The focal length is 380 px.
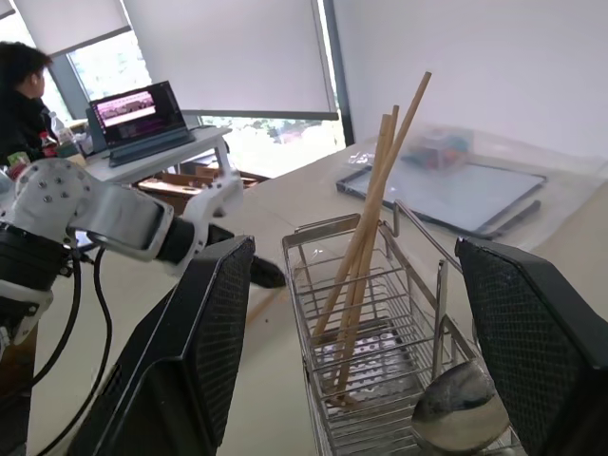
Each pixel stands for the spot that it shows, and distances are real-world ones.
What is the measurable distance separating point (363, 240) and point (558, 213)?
364mm

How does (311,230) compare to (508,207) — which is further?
(508,207)

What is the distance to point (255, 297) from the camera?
472 millimetres

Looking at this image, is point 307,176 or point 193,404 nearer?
point 193,404

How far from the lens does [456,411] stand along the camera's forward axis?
13.3 centimetres

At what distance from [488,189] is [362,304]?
16.06 inches

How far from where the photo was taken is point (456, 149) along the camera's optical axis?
696 mm

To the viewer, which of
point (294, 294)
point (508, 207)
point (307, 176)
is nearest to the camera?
point (294, 294)

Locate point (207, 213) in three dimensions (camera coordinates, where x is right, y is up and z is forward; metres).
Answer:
(-0.091, 0.014, 0.373)

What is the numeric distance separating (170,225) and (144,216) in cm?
2.5

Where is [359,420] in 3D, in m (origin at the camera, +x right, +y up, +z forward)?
(0.049, -0.158, 0.305)

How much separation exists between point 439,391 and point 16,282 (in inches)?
11.88

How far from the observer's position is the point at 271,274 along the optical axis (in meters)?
0.404

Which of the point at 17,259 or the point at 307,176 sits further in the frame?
the point at 307,176

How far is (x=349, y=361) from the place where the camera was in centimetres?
30.2

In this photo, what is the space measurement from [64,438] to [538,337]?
428 millimetres

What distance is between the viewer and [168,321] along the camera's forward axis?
0.206ft

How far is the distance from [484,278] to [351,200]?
0.596m

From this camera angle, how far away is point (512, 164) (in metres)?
0.644

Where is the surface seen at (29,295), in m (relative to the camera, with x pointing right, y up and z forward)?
(-0.208, -0.053, 0.286)

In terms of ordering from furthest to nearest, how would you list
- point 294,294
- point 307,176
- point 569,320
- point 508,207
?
point 307,176 → point 508,207 → point 294,294 → point 569,320

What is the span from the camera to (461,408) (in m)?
0.132

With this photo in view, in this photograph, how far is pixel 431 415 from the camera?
135 millimetres
